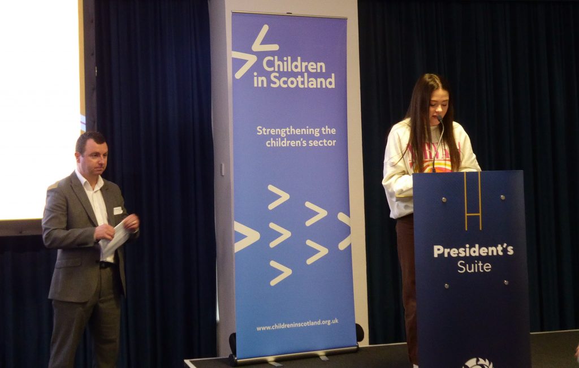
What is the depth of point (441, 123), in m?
2.849
